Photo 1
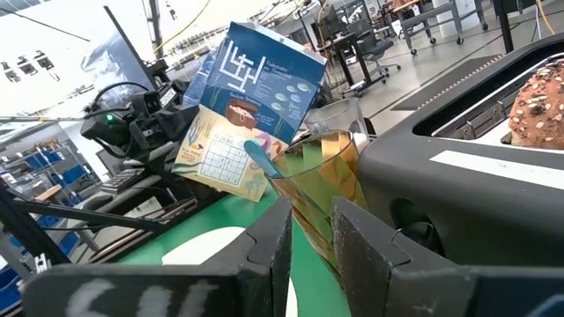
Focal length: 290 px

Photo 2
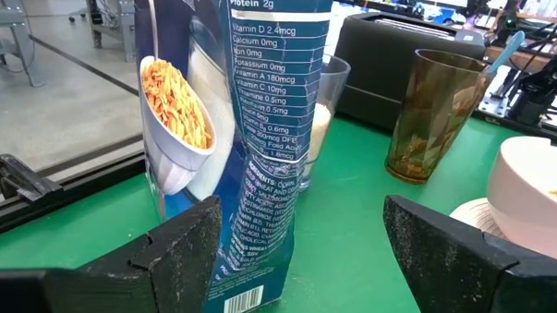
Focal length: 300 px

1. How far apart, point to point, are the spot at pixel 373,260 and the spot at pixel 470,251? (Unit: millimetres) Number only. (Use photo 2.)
244
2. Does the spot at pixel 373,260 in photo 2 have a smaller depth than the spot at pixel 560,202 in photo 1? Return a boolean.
false
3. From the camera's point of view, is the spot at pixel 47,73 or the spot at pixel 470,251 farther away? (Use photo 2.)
spot at pixel 47,73
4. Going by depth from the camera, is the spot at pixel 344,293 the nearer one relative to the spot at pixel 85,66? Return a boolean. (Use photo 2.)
true
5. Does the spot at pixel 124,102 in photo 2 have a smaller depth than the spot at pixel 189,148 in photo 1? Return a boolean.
false
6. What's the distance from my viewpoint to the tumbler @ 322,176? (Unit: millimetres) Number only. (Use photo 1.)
237
